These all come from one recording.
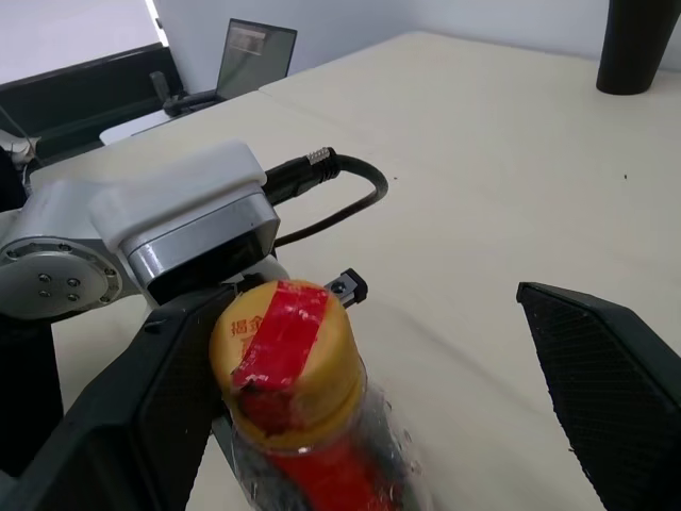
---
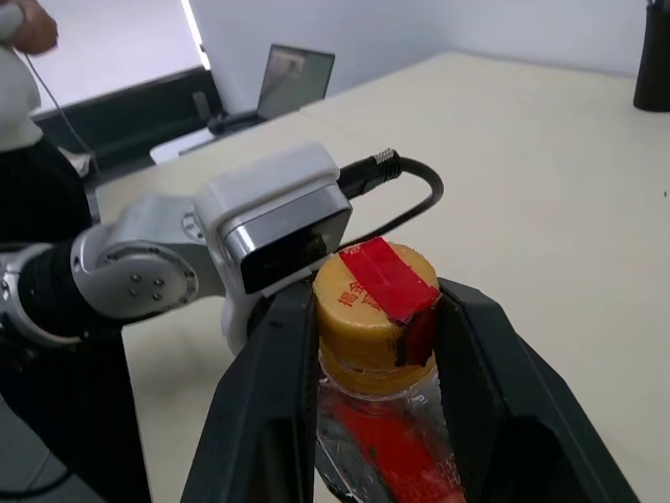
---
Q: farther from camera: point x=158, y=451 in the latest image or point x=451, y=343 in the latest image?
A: Point x=158, y=451 in the latest image.
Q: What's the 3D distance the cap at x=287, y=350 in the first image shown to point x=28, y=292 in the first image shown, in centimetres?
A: Roughly 18.2cm.
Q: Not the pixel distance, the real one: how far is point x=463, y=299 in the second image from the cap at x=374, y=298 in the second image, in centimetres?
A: Roughly 1.8cm.
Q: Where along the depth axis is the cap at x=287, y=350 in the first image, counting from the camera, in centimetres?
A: Roughly 8.1cm.
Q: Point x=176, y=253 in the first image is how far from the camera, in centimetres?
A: Roughly 11.5cm.
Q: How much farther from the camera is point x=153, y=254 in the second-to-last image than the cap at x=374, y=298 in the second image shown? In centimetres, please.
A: 2.5cm.
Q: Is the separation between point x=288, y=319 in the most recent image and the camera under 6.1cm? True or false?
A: False.
